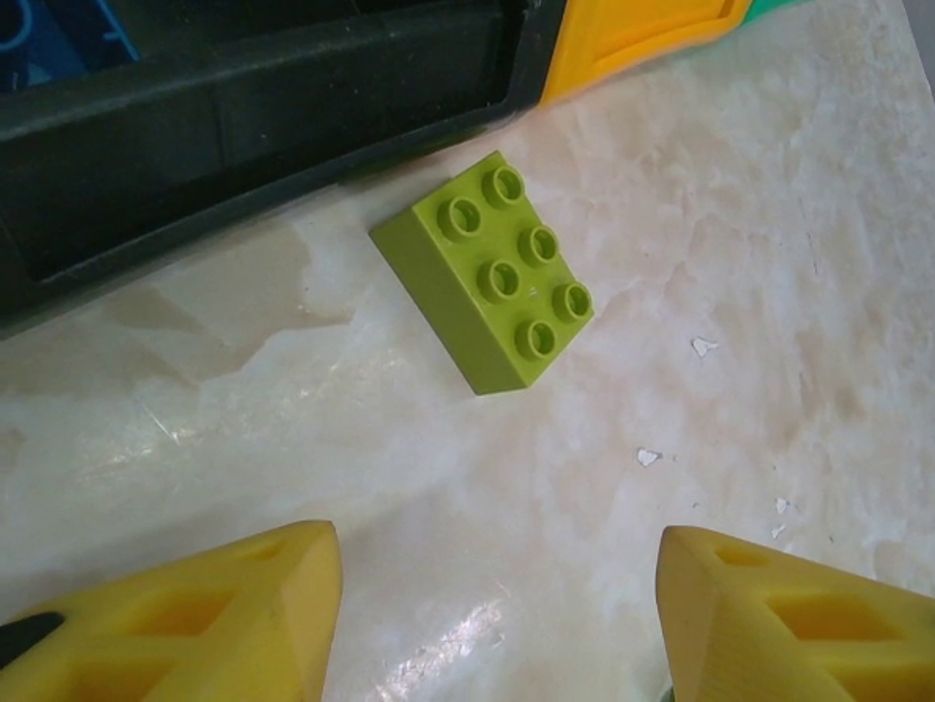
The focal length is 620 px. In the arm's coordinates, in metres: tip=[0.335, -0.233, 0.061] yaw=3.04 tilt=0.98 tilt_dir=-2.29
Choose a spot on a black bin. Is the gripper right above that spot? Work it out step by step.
Black bin: at (237, 119)
Going straight down, the gripper lands at: (353, 542)
Error right in the image ≈ -0.044 m
Error up in the image ≈ 0.059 m
Image right, in the arm's axes = (cos(yaw), sin(yaw)) = (cos(3.04), sin(3.04)) = (-0.995, 0.101)
Image up, in the arm's axes = (-sin(yaw), cos(yaw)) = (-0.101, -0.995)
Move = error right × image right + error up × image up = -0.044 × (-0.995, 0.101) + 0.059 × (-0.101, -0.995) = (0.038, -0.063) m
Target = tip + move = (0.335, -0.233) + (0.038, -0.063) = (0.373, -0.296) m
Length of the move = √(0.038² + (-0.063)²) = 0.074 m
Lined up (within 0.02 m)? 0.074 ≥ 0.02, so no
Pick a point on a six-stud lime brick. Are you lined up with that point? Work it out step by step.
Six-stud lime brick: at (492, 280)
Going straight down, the gripper lands at: (353, 542)
Error right in the image ≈ 0.017 m
Error up in the image ≈ 0.054 m
Image right, in the arm's axes = (cos(yaw), sin(yaw)) = (cos(3.04), sin(3.04)) = (-0.995, 0.101)
Image up, in the arm's axes = (-sin(yaw), cos(yaw)) = (-0.101, -0.995)
Move = error right × image right + error up × image up = 0.017 × (-0.995, 0.101) + 0.054 × (-0.101, -0.995) = (-0.022, -0.052) m
Target = tip + move = (0.335, -0.233) + (-0.022, -0.052) = (0.313, -0.285) m
Length of the move = √((-0.022)² + (-0.052)²) = 0.056 m
Lined up (within 0.02 m)? 0.056 ≥ 0.02, so no
